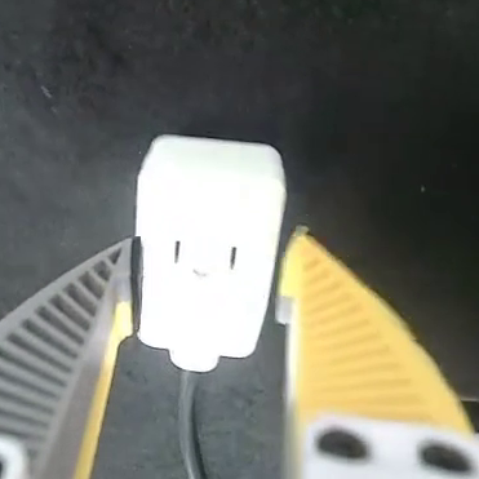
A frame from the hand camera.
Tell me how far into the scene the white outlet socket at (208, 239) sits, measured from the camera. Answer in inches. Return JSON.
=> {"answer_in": 4.7}
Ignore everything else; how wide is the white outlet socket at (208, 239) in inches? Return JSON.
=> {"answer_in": 1.1}
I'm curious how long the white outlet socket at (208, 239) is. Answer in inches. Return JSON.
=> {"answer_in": 2.0}
